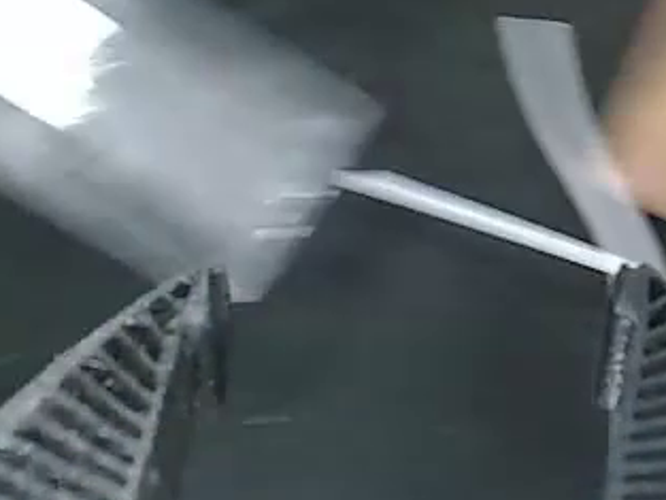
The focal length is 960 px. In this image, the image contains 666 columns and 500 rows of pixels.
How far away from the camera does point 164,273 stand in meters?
0.19

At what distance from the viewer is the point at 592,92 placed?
0.20 metres

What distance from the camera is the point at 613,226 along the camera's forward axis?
198 mm

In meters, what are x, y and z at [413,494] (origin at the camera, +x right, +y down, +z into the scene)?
(0.016, 0.047, 0.193)

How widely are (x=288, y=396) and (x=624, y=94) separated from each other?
3.69 inches

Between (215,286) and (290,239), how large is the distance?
0.214 ft

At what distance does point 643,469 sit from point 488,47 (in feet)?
0.40

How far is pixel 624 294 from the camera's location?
12.5 centimetres

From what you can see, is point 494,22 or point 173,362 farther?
point 494,22

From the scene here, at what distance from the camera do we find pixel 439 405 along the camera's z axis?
7.65 inches

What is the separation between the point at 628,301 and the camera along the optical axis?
0.405 feet

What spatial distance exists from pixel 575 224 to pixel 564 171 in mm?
11

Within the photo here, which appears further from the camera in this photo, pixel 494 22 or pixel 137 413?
pixel 494 22

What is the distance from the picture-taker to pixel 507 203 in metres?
0.20

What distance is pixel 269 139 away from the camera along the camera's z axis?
0.643 ft

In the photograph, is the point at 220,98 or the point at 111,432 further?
the point at 220,98

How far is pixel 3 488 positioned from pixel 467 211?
0.12 metres

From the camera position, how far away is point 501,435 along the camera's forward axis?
0.638 ft

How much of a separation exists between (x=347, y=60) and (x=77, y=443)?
119 millimetres

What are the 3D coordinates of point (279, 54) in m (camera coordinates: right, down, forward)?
(-0.011, -0.041, 0.199)

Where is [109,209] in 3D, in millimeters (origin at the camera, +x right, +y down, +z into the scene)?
(-45, -8, 192)
